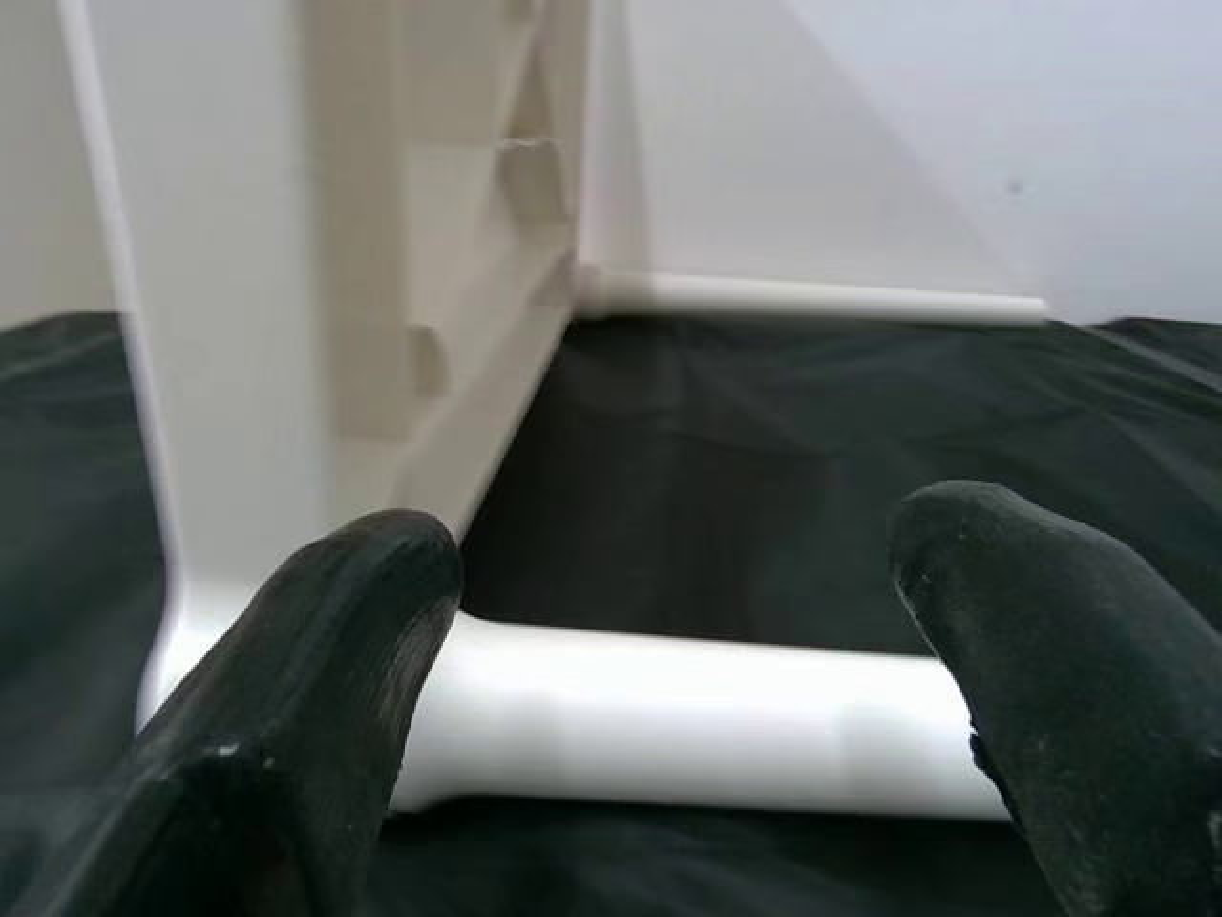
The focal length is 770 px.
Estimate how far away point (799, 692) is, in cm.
17.1
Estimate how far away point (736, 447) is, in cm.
37.2
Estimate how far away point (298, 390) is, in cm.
16.4
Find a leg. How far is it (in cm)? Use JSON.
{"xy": [707, 715], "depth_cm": 17.0}
